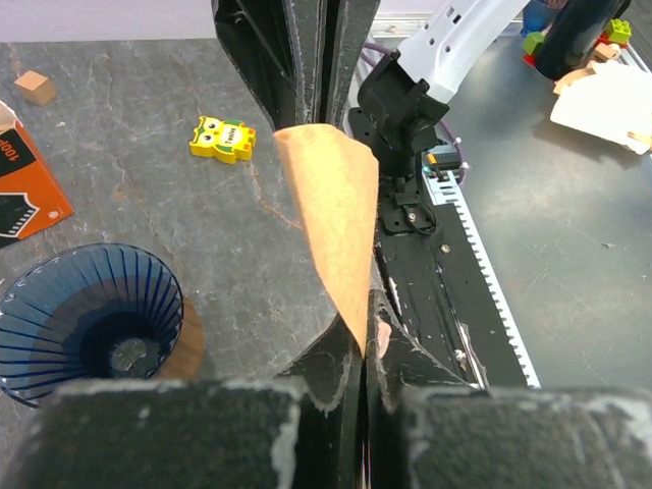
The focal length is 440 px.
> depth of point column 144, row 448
Its depth is about 3.2cm.
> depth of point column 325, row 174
Its depth is about 9.0cm.
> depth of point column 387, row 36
Its depth is about 70.2cm.
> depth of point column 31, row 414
Its depth is about 40.1cm.
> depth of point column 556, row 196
Its depth is about 57.1cm.
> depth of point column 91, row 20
Its depth is about 63.5cm.
